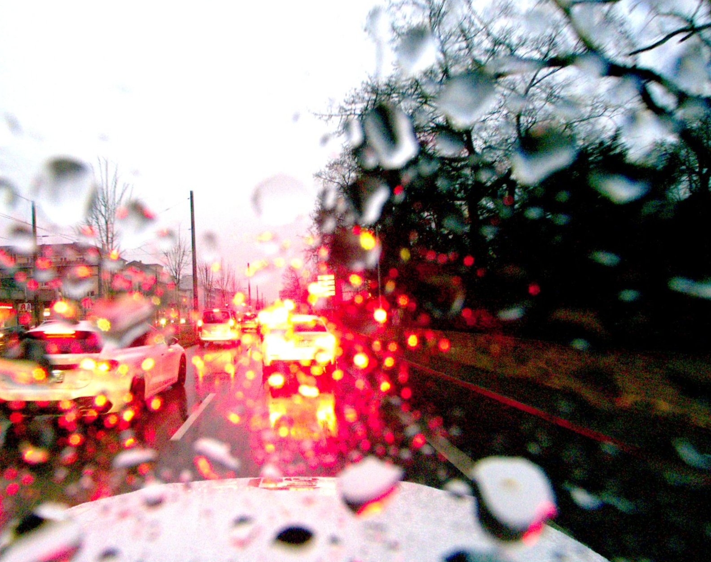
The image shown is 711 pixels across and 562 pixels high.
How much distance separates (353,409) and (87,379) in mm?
6316

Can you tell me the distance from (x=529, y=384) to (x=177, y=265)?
20100 millimetres

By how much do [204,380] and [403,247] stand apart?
10.6 metres

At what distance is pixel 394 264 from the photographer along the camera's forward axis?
741 inches

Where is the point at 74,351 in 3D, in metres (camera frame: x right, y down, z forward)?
(-3.44, 0.84, 4.75)

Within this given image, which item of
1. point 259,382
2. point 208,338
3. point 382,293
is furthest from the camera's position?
point 382,293

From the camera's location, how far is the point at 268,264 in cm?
4621

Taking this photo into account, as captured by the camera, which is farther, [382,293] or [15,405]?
[382,293]

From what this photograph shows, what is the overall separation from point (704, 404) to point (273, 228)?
43011 mm

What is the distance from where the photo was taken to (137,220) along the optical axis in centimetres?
1449

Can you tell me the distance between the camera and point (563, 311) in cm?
1005

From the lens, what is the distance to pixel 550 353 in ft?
26.8

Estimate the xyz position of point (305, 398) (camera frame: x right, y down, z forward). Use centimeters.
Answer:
(-120, 265, 976)

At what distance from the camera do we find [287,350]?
32.4 ft

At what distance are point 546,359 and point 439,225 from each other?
37.7 ft

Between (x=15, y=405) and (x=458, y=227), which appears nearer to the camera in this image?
(x=15, y=405)

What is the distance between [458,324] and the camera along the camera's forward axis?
1421 centimetres

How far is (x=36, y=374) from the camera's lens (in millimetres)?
4508

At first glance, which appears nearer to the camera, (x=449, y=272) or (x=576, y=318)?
(x=576, y=318)

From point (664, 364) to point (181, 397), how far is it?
6928mm

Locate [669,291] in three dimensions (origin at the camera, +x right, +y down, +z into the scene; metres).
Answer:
(4.49, 0.18, 7.38)

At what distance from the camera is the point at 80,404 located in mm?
4637

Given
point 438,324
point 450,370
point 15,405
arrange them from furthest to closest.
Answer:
1. point 438,324
2. point 450,370
3. point 15,405
